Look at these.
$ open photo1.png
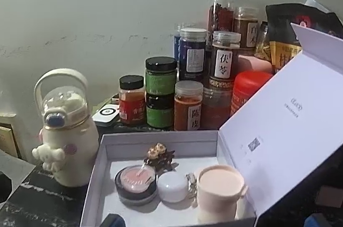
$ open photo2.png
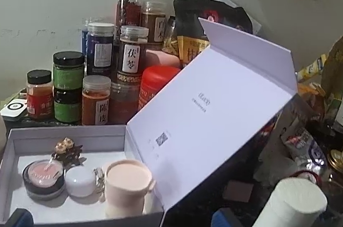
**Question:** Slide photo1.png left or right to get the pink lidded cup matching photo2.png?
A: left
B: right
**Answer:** A

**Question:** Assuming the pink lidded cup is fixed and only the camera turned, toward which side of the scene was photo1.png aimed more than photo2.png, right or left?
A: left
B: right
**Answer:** A

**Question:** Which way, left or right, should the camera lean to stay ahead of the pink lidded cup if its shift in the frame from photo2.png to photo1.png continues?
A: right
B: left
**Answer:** A

